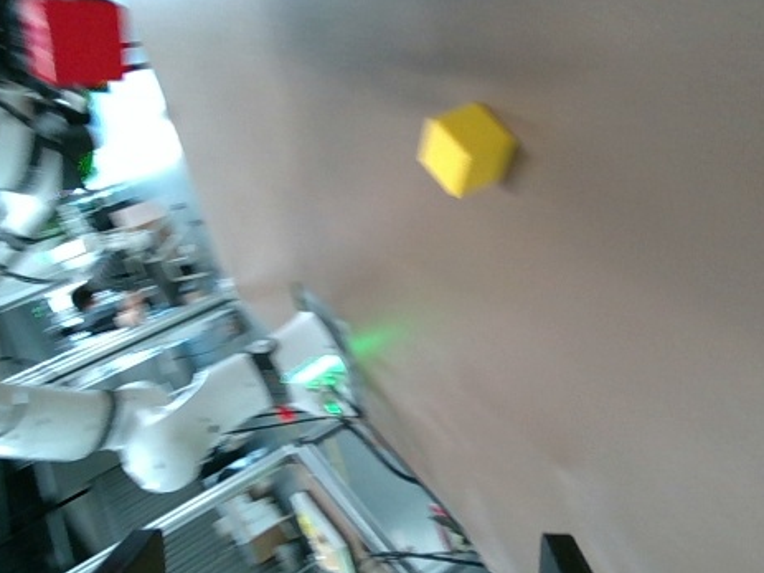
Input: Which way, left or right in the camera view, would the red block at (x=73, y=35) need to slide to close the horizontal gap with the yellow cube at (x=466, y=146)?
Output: right
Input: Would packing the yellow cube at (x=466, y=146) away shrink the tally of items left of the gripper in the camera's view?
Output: no
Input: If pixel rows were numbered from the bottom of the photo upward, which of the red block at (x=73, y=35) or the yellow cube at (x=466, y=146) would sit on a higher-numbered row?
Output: the red block
